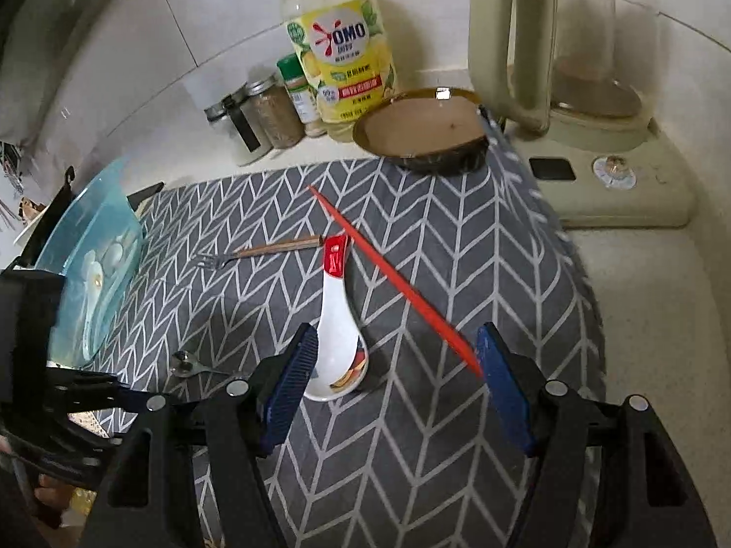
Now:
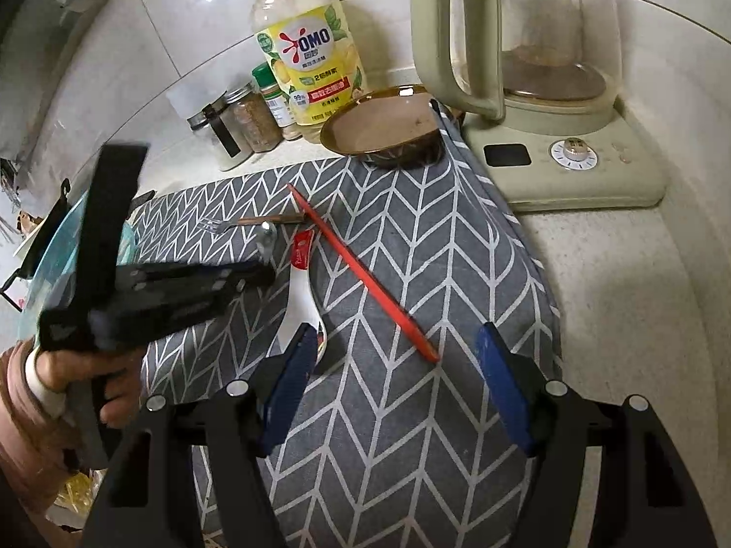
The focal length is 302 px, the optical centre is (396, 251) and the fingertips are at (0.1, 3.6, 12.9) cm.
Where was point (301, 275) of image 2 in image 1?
[336, 283]
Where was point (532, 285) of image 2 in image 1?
[579, 302]
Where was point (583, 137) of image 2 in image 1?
[622, 156]
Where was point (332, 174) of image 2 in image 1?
[363, 176]
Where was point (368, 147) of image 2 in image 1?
[404, 150]
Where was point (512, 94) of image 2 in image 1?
[557, 106]
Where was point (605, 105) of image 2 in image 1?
[641, 124]
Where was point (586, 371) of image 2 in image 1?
[627, 385]
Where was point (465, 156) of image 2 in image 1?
[518, 168]
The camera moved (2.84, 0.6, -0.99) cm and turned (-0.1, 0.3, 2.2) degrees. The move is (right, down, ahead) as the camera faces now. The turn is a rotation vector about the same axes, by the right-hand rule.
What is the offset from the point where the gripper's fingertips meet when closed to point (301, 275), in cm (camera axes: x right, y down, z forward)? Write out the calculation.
In image 1: (336, 283)
Lens distortion: too large to triangulate
Estimated depth ≈ 21.0 cm
Right of the camera ≈ -6.9 cm
Down from the camera ≈ 1.7 cm
From the fingertips = (right, down, depth) - fingertips = (-6.9, 1.7, 21.0) - (0.1, 3.6, 12.9) = (-7.0, -1.9, 8.1) cm
Is that point where the fingertips would close? no
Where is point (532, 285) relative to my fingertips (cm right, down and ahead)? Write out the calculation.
In image 1: (579, 302)
Lens distortion: too large to triangulate
Estimated depth ≈ 16.3 cm
Right of the camera ≈ 7.9 cm
Down from the camera ≈ 2.0 cm
From the fingertips = (right, down, depth) - fingertips = (7.9, 2.0, 16.3) - (0.1, 3.6, 12.9) = (7.8, -1.6, 3.4) cm
Is that point where the fingertips would close? no
